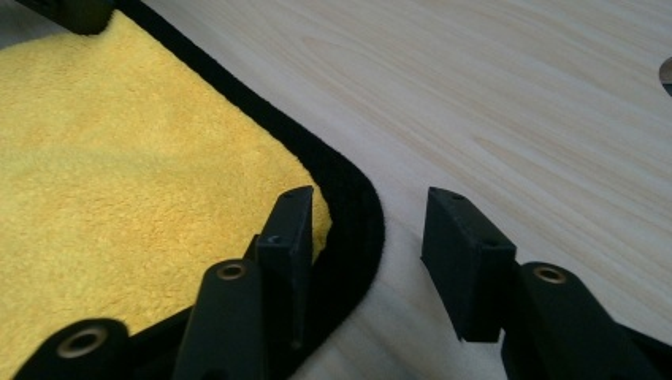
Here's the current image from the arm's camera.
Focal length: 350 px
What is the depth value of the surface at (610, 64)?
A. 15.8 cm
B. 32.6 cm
A

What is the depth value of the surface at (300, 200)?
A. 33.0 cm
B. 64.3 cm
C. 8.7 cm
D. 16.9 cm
C

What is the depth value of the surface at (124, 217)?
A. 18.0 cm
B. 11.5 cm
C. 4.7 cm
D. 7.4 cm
B

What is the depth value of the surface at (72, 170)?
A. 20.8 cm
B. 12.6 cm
B

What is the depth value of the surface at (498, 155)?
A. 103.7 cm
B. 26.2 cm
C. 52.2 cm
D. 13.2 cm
D

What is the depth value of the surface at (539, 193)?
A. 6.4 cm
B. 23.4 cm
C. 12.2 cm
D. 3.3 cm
C

